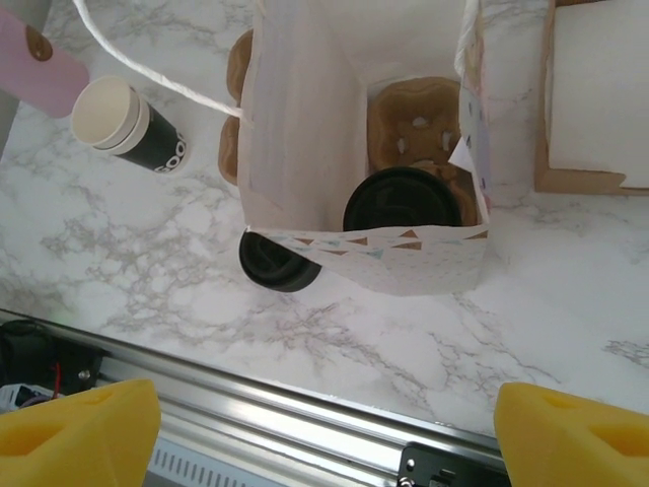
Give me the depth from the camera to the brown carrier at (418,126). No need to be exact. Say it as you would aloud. Eighteen inches.
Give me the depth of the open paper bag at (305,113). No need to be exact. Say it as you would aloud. Eleven inches.
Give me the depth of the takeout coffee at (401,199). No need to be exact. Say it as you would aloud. Eleven inches.
